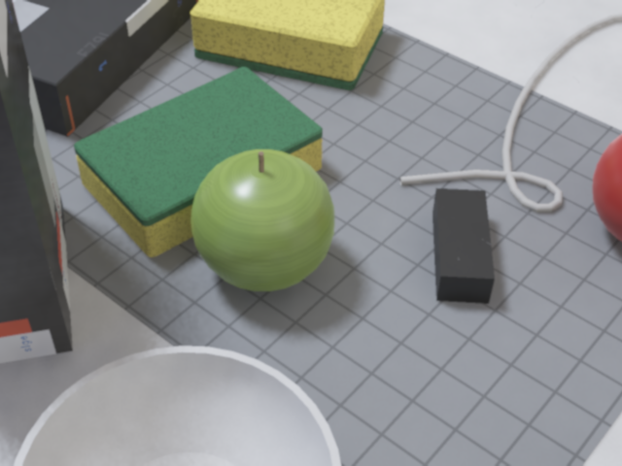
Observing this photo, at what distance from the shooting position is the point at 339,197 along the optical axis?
48.0cm

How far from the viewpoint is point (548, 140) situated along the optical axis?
51.3cm

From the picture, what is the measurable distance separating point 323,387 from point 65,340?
11.3cm

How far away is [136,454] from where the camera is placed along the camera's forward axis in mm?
368

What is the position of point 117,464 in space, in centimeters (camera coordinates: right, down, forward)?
(-7.6, 9.1, 36.4)

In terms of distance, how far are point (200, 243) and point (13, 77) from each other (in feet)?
0.358

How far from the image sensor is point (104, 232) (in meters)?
0.461

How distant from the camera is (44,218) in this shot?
0.377 metres

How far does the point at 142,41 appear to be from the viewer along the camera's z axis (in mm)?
548

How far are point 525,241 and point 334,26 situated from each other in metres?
0.165

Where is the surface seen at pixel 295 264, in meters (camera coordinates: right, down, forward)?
(-0.007, 0.014, 0.405)

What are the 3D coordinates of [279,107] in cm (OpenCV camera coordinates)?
(-1.6, -6.5, 48.6)

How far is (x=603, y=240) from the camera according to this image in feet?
1.515

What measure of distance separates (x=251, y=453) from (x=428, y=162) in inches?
7.88

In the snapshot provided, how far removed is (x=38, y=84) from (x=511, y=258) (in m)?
0.259

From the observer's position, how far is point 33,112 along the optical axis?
0.400 m

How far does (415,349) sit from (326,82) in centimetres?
19.2

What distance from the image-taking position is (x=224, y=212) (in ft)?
1.306
